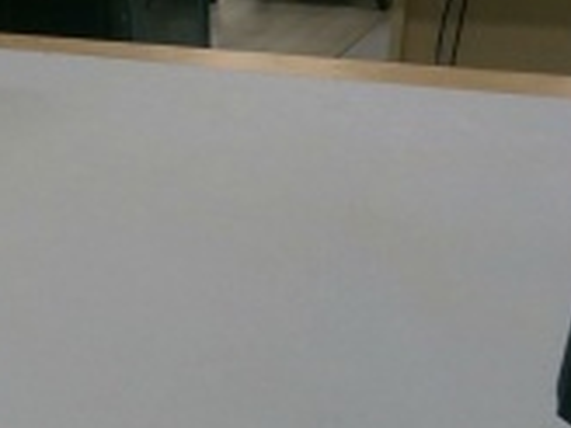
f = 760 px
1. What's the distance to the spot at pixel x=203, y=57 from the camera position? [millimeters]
550 millimetres
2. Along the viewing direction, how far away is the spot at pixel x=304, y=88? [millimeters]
441 millimetres
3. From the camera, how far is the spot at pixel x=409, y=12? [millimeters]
1587 millimetres
